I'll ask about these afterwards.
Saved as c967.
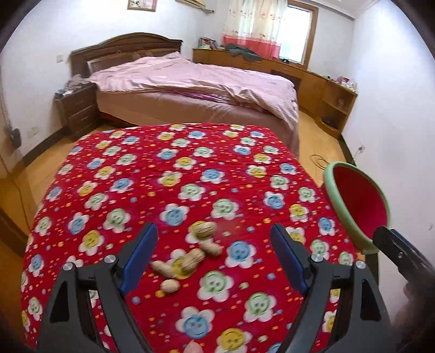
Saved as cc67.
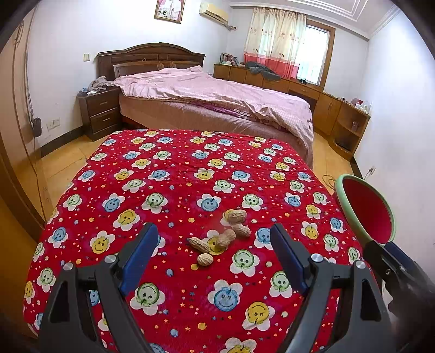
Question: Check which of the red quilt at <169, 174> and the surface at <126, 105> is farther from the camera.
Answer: the surface at <126, 105>

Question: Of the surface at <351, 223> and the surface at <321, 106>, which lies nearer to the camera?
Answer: the surface at <351, 223>

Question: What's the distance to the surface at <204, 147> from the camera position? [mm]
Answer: 408 mm

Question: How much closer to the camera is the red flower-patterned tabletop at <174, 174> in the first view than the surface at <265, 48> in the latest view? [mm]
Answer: 2339 mm

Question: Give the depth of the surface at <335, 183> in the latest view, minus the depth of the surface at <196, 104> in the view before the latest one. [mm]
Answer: -615 mm

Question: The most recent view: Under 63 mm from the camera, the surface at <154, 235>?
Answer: no

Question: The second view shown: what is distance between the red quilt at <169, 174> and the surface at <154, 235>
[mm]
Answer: 215 mm

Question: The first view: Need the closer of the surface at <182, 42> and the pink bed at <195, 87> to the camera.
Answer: the pink bed at <195, 87>

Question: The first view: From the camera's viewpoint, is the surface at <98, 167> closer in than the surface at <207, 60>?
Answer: yes

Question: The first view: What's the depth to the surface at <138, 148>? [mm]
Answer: 333 mm

